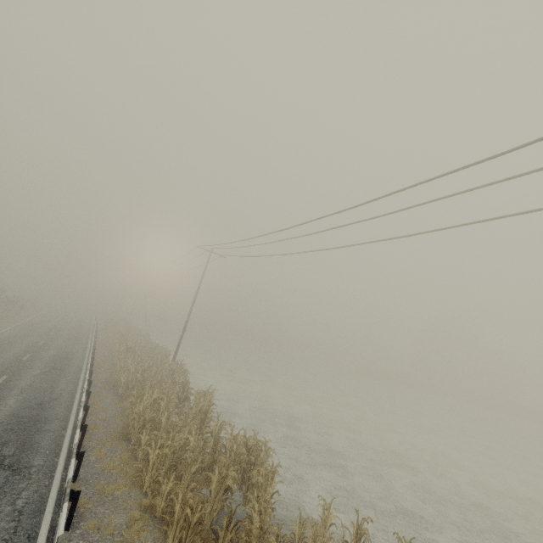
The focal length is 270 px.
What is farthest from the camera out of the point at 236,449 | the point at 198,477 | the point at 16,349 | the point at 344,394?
the point at 344,394

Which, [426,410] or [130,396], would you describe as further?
[426,410]

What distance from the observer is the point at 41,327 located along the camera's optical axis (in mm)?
31234

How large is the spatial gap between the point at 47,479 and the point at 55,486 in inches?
16.7

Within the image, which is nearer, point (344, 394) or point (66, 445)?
point (66, 445)

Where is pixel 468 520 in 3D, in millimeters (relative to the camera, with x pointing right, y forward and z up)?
(8844, 12172, -11164)

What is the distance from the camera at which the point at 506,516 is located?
13289mm

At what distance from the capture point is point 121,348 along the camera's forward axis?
24328mm

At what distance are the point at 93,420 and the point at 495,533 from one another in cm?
1866

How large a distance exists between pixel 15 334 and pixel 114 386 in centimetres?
1549

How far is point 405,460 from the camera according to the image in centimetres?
1755

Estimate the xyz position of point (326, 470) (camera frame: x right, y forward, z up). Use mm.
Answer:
(2776, 13773, -10093)

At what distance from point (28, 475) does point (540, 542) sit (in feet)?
66.0

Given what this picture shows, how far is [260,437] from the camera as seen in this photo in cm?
1592

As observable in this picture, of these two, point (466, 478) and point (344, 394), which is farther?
point (344, 394)

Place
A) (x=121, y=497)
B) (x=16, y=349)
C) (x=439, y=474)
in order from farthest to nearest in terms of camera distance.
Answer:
(x=16, y=349), (x=439, y=474), (x=121, y=497)

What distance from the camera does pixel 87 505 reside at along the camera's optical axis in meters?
7.94

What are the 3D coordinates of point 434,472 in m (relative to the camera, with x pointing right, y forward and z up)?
(10.06, 16.72, -12.36)

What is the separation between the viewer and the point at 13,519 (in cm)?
675

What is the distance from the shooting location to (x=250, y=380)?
3155 cm
